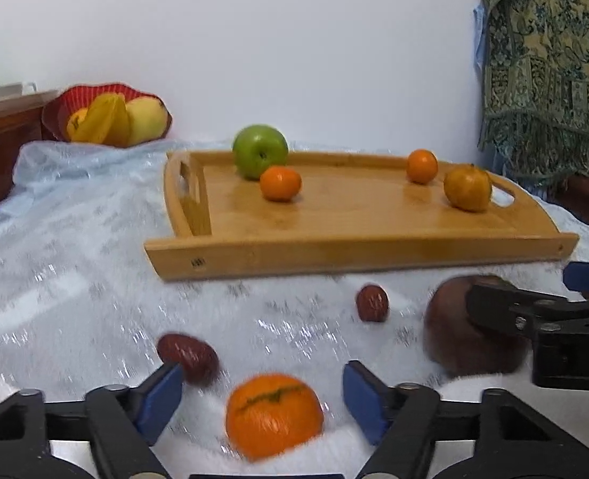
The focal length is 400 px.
Question: Between the surface at (338, 418) and the surface at (433, 116), which is at greater depth? Reply in plain English.
Answer: The surface at (433, 116), I'd say.

Question: How far does the camera sit from the surface at (174, 292)? Report lengths in m. Reply in plain English.
Answer: Around 0.231 metres.

Question: Tell me how far into the scene the surface at (76, 352) sits, measured from the camera. Report lengths in m. Reply in plain English.
Answer: It's 0.178 metres away.

Question: Say the depth of the surface at (252, 396). Report lengths in m. Reply in plain English.
Answer: About 0.142 metres from the camera.

Question: How far does the surface at (161, 357) lie from the point of view of this shot? Report lengths in m. Reply in plain English.
Answer: Roughly 0.172 metres from the viewpoint.

Question: Could you estimate how far the surface at (175, 357) is from the camera? Report lengths in m. Reply in plain English.
Answer: It's 0.168 metres away.

Question: Between the surface at (175, 357) and the surface at (338, 418), what's the distance? Report lengths in m. Reply in plain English.
Answer: They're about 0.078 metres apart.

